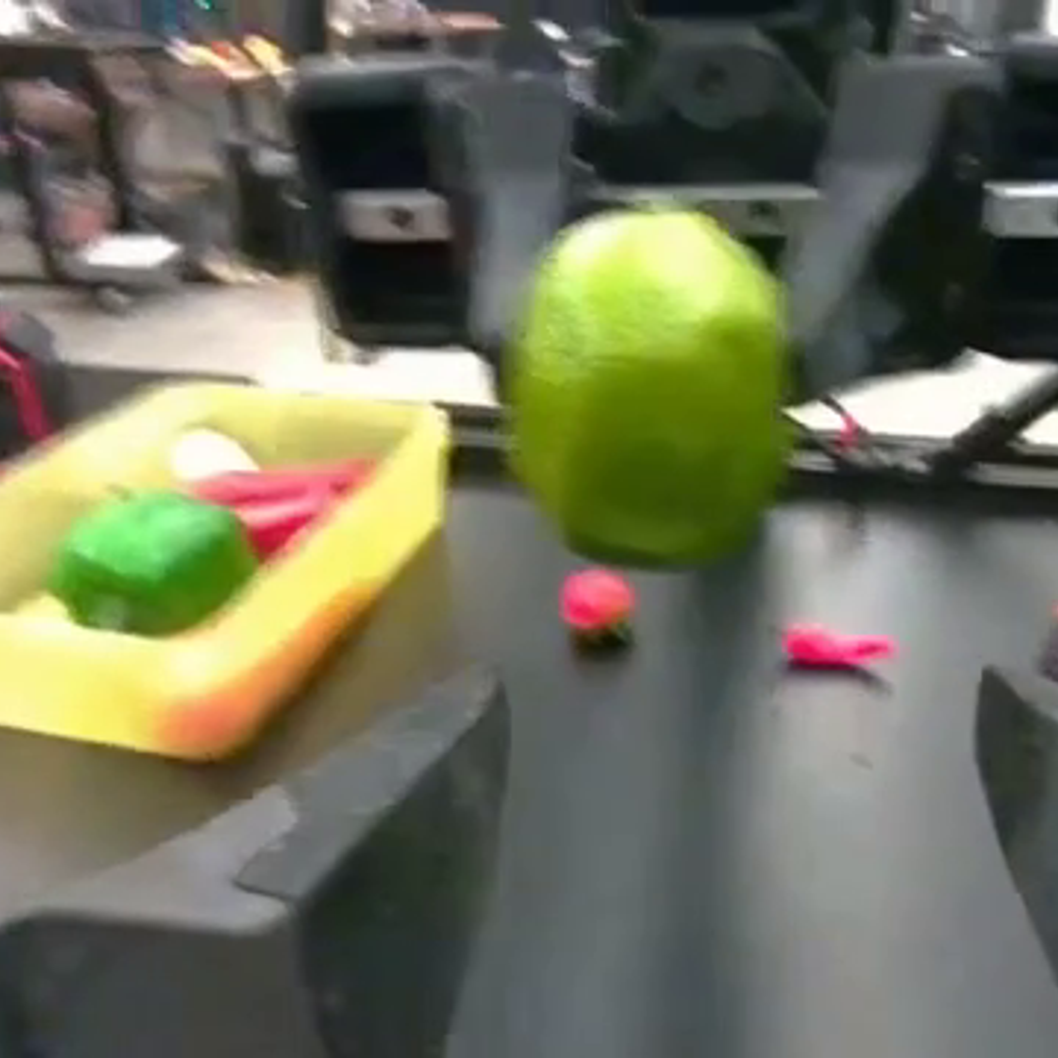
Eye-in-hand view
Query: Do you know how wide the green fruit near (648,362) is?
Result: 39 mm
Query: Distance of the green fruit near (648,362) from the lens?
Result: 125 mm
